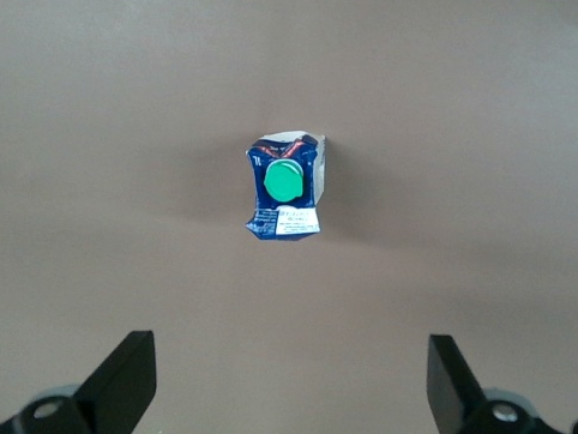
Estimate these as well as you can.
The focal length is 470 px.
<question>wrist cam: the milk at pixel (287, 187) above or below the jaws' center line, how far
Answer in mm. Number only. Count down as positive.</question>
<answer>-27</answer>
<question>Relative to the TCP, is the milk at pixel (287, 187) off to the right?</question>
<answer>Nope</answer>
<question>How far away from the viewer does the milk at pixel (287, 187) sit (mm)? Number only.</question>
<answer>373</answer>
